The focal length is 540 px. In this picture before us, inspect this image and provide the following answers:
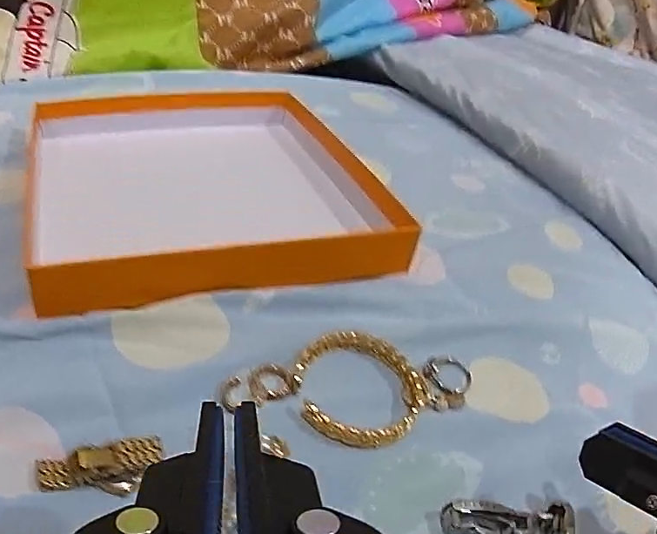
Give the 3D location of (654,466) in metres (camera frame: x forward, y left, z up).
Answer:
(0.146, -0.112, -0.063)

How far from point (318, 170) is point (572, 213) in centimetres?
22.5

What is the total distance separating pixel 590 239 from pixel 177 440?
35.3cm

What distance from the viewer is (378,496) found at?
0.194 m

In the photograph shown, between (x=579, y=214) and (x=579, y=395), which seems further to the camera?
(x=579, y=214)

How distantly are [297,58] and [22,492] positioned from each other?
0.526 m

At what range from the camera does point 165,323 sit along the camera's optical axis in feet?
0.786

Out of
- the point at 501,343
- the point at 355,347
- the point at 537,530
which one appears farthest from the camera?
the point at 501,343

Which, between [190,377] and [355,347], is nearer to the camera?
[190,377]

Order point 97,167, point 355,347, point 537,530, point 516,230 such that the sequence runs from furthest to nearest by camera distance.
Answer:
point 516,230 > point 97,167 > point 355,347 > point 537,530

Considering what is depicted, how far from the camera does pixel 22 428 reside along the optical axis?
17.8cm

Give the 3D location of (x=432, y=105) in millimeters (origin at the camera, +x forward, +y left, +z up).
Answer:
(569, -120, 177)

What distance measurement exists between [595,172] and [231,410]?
37.2cm

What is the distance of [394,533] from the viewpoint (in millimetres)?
183

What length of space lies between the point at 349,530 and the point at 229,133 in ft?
1.229

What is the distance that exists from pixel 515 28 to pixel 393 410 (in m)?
0.843

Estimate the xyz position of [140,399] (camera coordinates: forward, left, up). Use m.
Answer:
(0.205, 0.076, -0.055)

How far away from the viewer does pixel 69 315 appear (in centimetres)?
22.6

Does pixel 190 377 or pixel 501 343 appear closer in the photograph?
pixel 190 377

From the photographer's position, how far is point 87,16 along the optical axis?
46.8cm

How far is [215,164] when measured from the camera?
1.205ft

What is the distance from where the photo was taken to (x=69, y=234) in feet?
0.906

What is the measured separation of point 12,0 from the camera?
1.369 feet
